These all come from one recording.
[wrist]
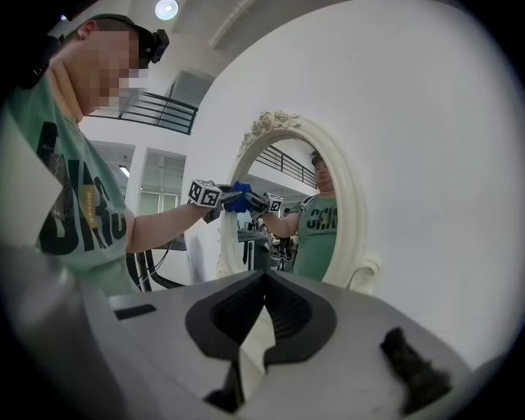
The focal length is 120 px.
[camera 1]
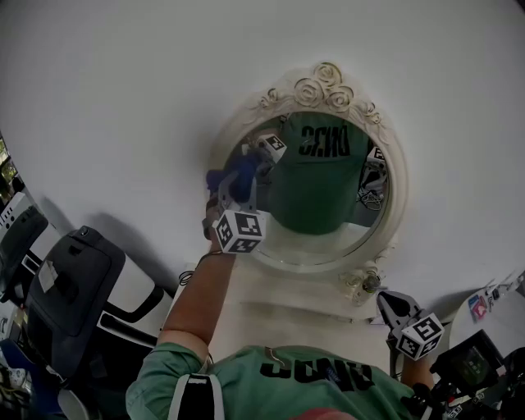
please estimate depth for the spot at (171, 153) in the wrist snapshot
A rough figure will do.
203 cm
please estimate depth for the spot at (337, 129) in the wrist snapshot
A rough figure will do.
23 cm
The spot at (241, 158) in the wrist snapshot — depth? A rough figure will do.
48 cm
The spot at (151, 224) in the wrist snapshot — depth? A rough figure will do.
29 cm
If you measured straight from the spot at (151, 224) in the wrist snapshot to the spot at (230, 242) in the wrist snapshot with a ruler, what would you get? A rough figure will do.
33 cm
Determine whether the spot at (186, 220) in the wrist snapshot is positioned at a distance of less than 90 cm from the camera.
yes
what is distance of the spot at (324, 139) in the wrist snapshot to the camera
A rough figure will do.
24 cm
